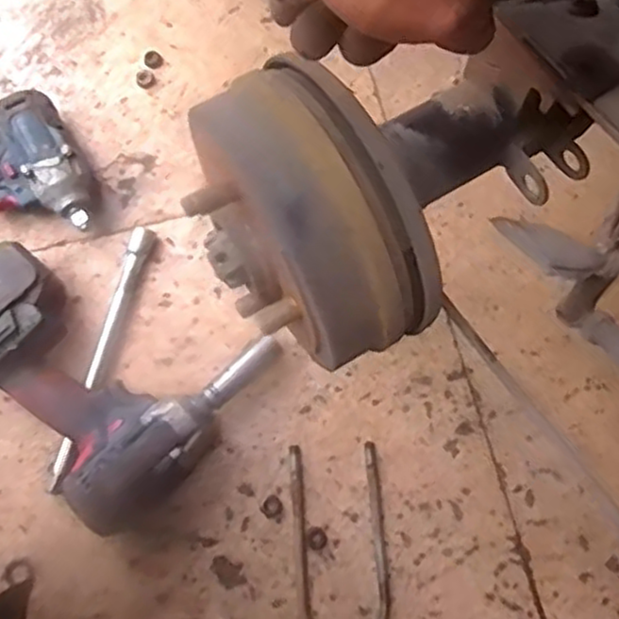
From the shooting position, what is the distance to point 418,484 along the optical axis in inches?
25.60

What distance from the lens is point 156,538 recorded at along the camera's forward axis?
0.636m

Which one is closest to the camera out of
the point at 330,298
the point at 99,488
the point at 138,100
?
the point at 330,298

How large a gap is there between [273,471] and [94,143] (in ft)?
1.198

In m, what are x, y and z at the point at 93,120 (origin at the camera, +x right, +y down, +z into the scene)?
(-0.219, -0.193, 0.726)

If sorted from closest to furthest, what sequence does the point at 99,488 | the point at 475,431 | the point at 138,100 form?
the point at 99,488
the point at 475,431
the point at 138,100

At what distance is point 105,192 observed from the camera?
0.715 metres

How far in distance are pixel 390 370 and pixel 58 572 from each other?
327mm

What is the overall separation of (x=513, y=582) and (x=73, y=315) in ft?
1.490

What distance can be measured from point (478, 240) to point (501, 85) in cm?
32.0

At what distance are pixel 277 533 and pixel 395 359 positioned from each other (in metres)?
0.182

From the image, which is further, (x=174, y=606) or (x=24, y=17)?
(x=24, y=17)

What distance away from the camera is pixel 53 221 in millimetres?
706

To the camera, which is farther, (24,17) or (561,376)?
(24,17)

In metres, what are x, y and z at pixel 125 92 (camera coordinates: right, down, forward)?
(-0.190, -0.224, 0.732)

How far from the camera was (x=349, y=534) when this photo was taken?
0.640 m

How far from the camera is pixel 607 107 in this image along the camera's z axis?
31.7 centimetres

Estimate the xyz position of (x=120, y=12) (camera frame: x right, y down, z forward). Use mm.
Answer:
(-203, -320, 755)

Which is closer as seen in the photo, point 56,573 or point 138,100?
point 56,573

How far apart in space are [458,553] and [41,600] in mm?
347

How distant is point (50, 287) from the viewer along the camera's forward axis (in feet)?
2.170

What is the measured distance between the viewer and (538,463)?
0.651m

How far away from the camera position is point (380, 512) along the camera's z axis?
64.5cm
